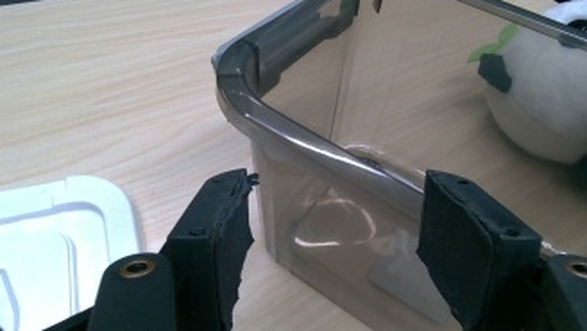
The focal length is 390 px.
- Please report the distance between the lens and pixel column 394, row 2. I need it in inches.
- 9.2 in
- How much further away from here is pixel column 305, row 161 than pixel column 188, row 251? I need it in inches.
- 2.0 in
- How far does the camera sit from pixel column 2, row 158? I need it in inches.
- 10.7 in
